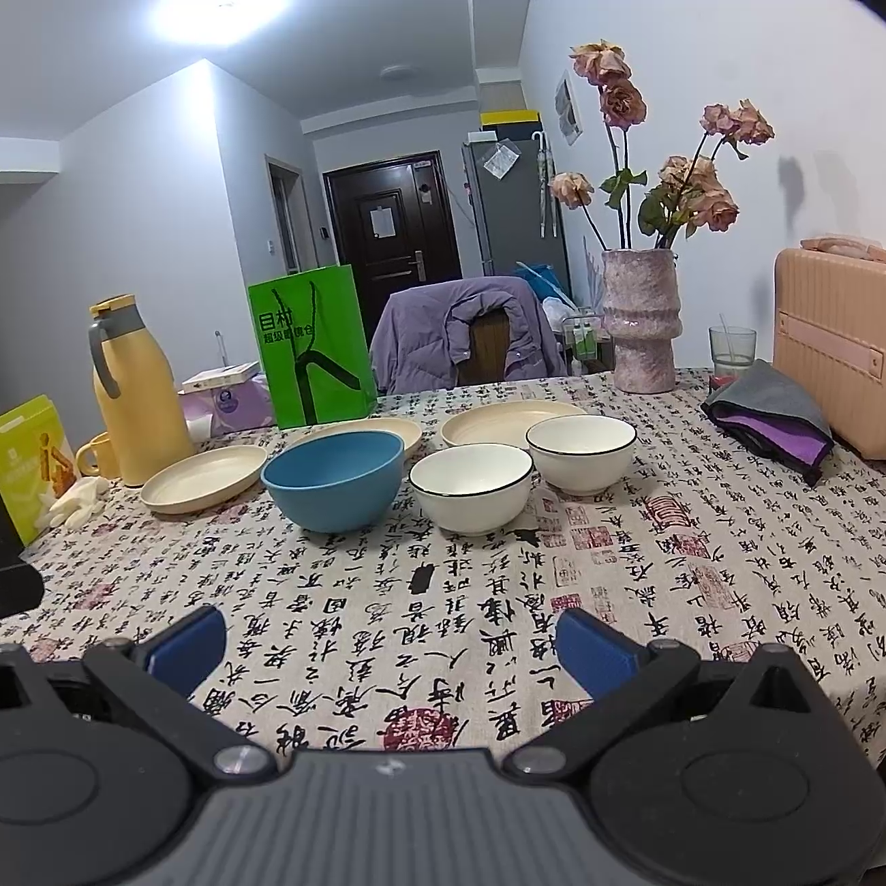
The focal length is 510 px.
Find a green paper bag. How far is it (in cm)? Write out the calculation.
Position in the image: (309, 330)
Endpoints: (261, 359), (365, 338)
Size in pixels = √((365 - 261)² + (359 - 338)²) = 106 px
Physical size ≈ 19.2 cm
Depth = focal length × physical size / size in pixels = 510 × 19.2 / 106 = 92.4 cm
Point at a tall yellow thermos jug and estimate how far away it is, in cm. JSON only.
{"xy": [131, 379], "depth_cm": 72.4}
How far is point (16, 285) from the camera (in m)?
3.04
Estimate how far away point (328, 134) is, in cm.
424.5
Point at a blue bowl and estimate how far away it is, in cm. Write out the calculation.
Position in the image: (328, 503)
Endpoints: (271, 496), (402, 472)
Size in pixels = √((402 - 271)² + (496 - 472)²) = 133 px
Physical size ≈ 12.9 cm
Depth = focal length × physical size / size in pixels = 510 × 12.9 / 133 = 49.5 cm
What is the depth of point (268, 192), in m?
3.30
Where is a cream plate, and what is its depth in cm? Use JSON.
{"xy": [219, 469], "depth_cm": 77.9}
